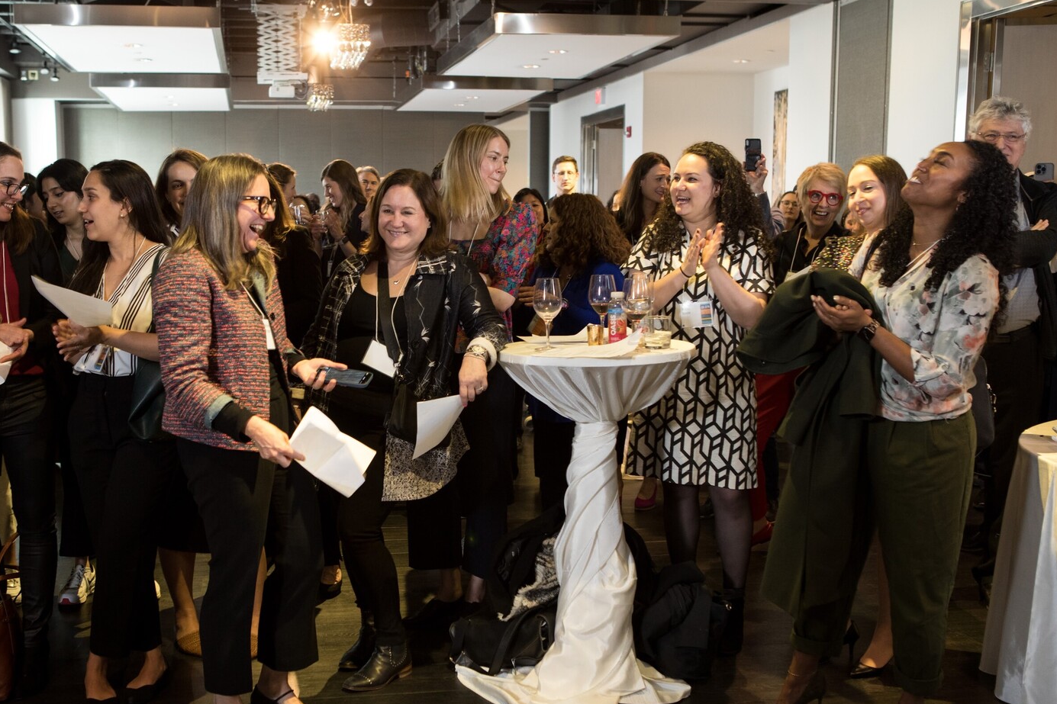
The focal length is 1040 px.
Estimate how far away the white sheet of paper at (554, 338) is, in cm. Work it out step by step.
Edges: (521, 340), (586, 333)
Physical size ≈ 20.2 cm
Size in the image = √((586 - 521)² + (340 - 333)²) = 65 px
Depth = focal length × physical size / size in the image = 1040 × 20.2 / 65 = 323.2 cm
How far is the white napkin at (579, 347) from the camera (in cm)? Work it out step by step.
Edges: (534, 349), (638, 344)
Physical size ≈ 28.3 cm
Size in the image = √((638 - 534)² + (349 - 344)²) = 104 px
Depth = focal length × physical size / size in the image = 1040 × 28.3 / 104 = 283.0 cm
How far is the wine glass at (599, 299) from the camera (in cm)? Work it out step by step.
Edges: (609, 274), (602, 324)
Physical size ≈ 14.7 cm
Size in the image = √((609 - 602)² + (324 - 274)²) = 50 px
Depth = focal length × physical size / size in the image = 1040 × 14.7 / 50 = 305.8 cm
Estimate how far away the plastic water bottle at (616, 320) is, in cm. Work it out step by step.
Edges: (616, 291), (616, 341)
Physical size ≈ 14.8 cm
Size in the image = 341 - 291 = 50 px
Depth = focal length × physical size / size in the image = 1040 × 14.8 / 50 = 307.8 cm
